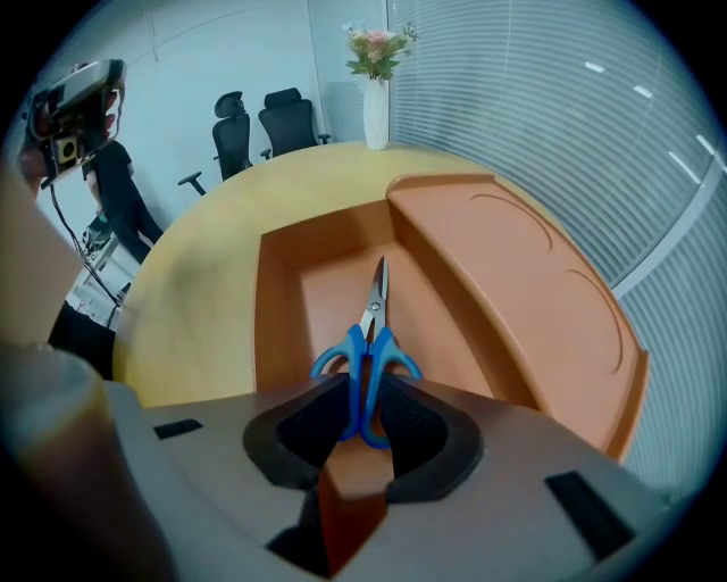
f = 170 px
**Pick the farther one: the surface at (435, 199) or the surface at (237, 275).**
the surface at (237, 275)

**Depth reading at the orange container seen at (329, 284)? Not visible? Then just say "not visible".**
16.6 cm

